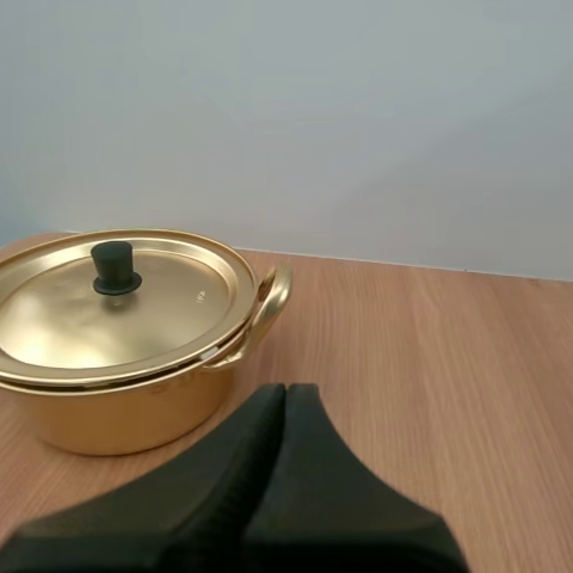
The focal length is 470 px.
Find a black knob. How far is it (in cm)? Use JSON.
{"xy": [116, 267], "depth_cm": 24.5}
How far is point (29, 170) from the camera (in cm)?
46.9
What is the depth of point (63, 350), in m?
0.22
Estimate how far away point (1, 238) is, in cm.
51.1
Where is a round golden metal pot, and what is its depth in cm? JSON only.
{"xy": [116, 412], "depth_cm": 22.8}
